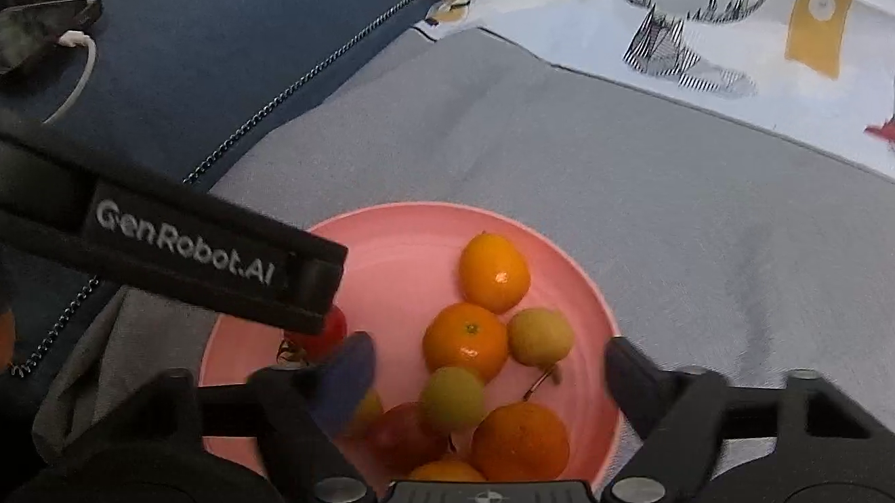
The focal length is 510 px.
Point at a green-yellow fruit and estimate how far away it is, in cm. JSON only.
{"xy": [454, 398], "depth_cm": 18.8}
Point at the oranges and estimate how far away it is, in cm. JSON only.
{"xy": [464, 339], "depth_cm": 21.4}
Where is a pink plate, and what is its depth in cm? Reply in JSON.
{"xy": [394, 245], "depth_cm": 27.7}
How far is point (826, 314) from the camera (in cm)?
24.5
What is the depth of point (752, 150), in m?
0.341
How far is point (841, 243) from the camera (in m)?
0.279
